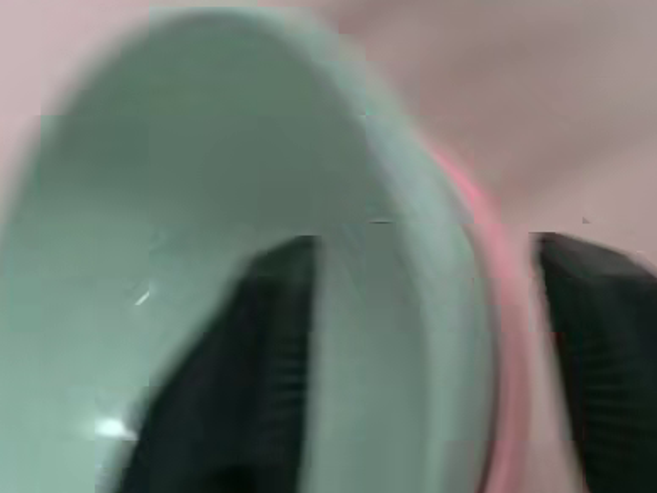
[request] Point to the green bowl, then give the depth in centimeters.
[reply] (x=148, y=300), 18 cm
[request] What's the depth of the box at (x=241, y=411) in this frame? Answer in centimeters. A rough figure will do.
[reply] Not in view.
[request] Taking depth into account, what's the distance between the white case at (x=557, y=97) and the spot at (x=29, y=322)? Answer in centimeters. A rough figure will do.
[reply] No white case in view.
